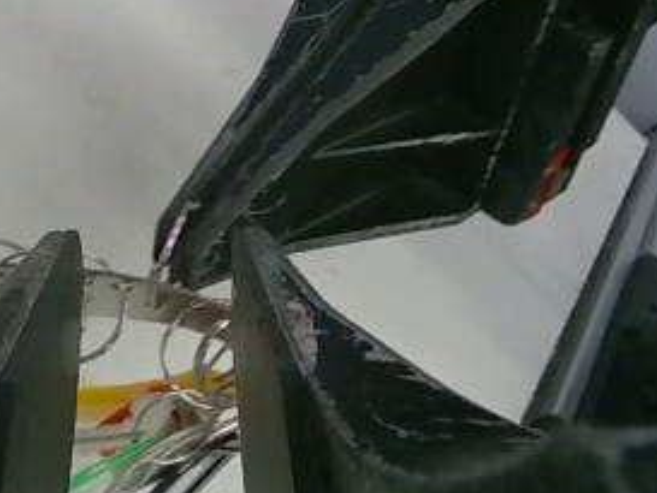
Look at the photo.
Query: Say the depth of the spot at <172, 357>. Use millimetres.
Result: 337 millimetres
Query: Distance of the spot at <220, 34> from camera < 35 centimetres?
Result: no
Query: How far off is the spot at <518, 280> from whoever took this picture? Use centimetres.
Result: 50.8 centimetres
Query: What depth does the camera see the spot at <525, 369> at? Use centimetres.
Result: 47.1 centimetres
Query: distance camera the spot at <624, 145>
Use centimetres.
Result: 68.5 centimetres
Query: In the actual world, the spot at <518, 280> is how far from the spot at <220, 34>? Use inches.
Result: 7.8 inches
